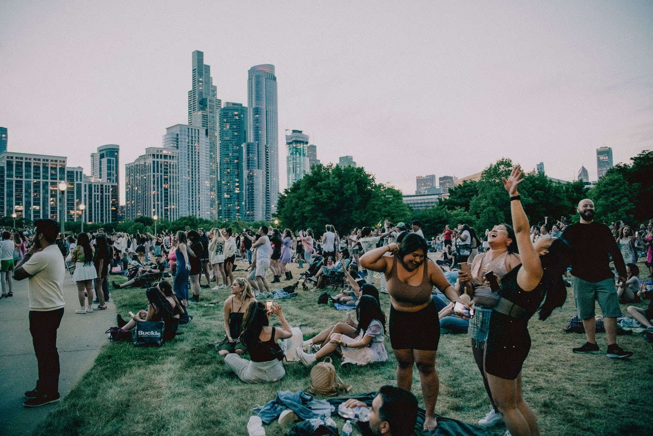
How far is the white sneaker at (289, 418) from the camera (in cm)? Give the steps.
Edges: (279, 424), (294, 412)
Actual size across the view: about 20.3 cm
Apparent size = sqrt((294 - 279)^2 + (424 - 412)^2) = 19 px
Focal length: about 370 px
Depth = focal length * actual size / apparent size = 370 * 20.3 / 19 = 395.3 cm
